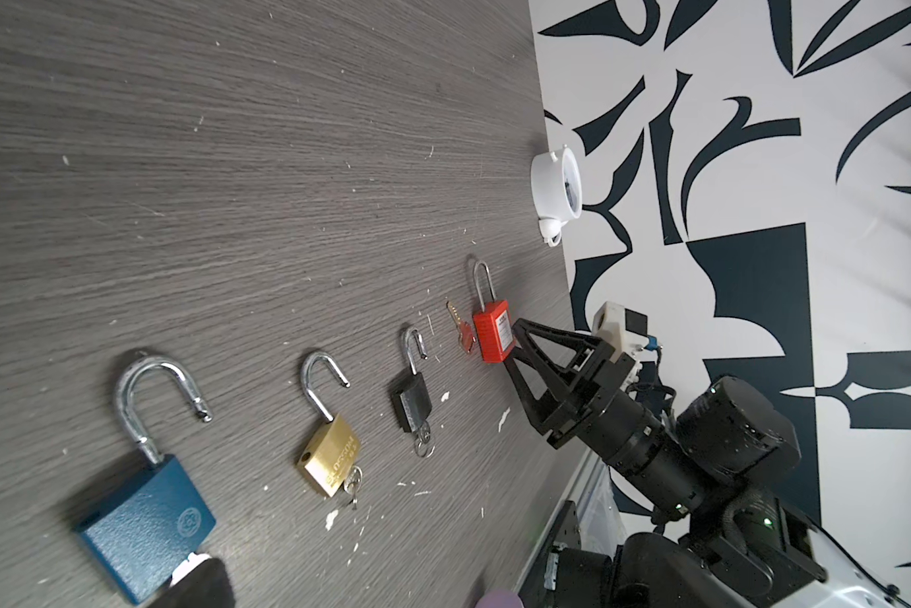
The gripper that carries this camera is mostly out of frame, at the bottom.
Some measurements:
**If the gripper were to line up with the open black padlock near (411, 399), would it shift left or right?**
Left.

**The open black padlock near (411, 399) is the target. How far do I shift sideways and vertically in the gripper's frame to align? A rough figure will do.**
Left by 1 cm / down by 9 cm.

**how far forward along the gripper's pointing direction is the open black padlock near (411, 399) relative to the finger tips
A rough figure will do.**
~20 cm.

